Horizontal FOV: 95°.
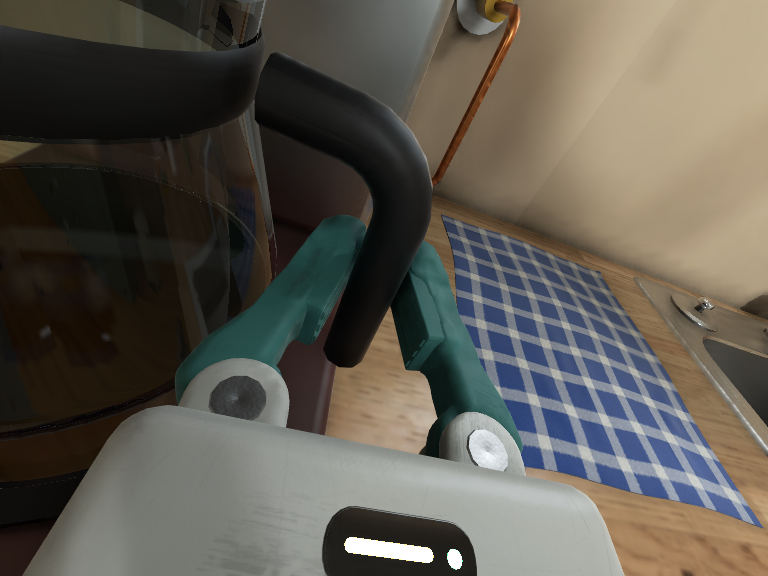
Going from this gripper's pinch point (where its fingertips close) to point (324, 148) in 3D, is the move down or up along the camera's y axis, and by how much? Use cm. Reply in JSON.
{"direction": "up", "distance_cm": 1.9}

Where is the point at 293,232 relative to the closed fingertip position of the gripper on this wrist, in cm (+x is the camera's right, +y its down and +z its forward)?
(-6.0, -2.6, 12.1)

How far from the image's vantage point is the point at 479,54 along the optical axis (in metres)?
0.37

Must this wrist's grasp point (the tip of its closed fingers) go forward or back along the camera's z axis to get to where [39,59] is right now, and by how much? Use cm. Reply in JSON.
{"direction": "back", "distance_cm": 7.5}

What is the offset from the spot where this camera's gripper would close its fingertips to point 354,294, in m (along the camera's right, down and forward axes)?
(-0.006, 0.014, -0.016)

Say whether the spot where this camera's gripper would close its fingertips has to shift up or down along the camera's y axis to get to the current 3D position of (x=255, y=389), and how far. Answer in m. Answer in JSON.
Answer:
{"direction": "down", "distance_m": 0.030}

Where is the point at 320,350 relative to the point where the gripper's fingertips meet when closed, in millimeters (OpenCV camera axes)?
(-30, 45, 60)

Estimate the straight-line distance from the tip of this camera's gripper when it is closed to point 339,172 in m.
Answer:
0.12

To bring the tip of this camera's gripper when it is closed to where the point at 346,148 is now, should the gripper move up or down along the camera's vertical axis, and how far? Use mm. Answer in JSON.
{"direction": "up", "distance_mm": 19}

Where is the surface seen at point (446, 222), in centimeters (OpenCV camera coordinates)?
(7.6, -8.0, 42.6)

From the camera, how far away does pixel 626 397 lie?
0.31 m

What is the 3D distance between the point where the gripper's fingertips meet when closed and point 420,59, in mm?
119

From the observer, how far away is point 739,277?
21.65 inches

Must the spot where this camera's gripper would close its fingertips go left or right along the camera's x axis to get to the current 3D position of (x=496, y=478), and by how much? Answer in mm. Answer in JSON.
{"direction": "right", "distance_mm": 20}

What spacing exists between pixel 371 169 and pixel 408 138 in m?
0.01

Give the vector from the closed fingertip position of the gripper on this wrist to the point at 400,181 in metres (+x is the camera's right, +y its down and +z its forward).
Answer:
(0.007, -0.012, -0.042)

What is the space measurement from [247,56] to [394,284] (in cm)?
6.5

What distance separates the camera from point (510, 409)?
0.25 metres

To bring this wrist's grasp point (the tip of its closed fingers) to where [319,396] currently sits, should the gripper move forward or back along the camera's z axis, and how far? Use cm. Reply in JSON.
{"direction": "forward", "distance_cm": 4.2}
